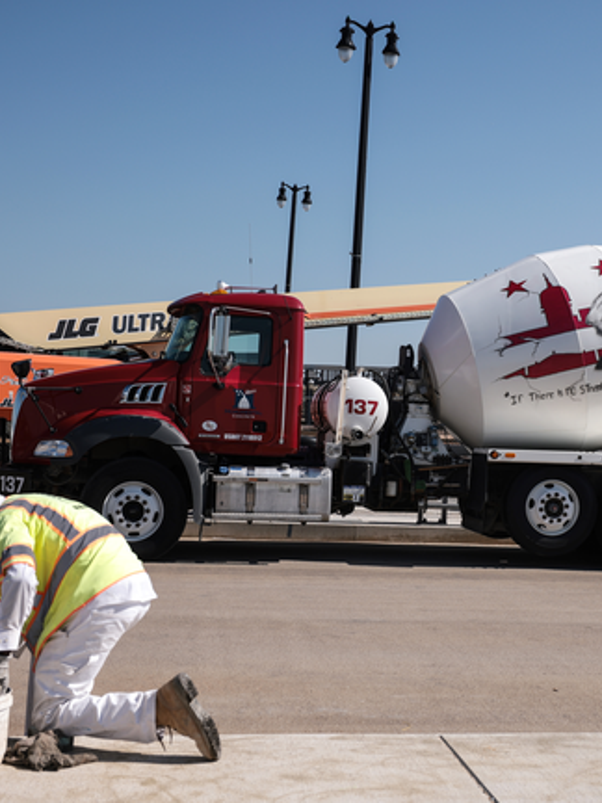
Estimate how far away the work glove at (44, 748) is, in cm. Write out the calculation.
Opposite edges: (3, 758), (96, 758)
Actual size ≈ 40.2 cm
Size in the image = 96 - 3 = 93 px
Focal length ≈ 1000 px
Depth = focal length * actual size / size in the image = 1000 * 40.2 / 93 = 432.3 cm
